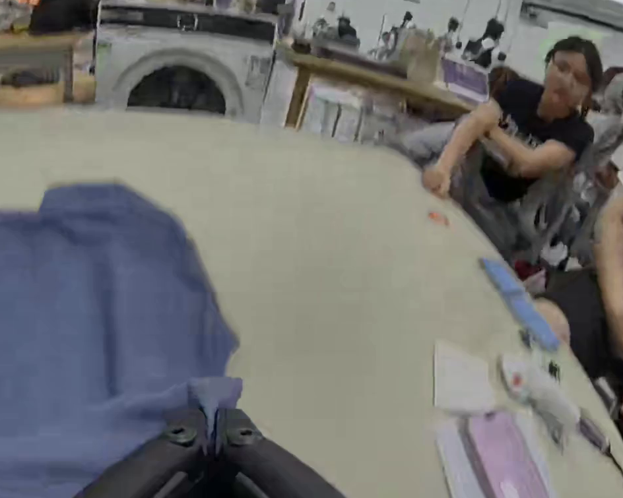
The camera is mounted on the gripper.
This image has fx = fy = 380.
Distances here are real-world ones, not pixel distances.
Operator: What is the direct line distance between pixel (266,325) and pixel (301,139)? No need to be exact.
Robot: 26 inches
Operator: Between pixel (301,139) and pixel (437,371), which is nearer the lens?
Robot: pixel (437,371)
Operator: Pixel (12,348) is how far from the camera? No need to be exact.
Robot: 9 inches
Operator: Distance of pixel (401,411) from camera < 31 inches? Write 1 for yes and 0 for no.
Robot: 1
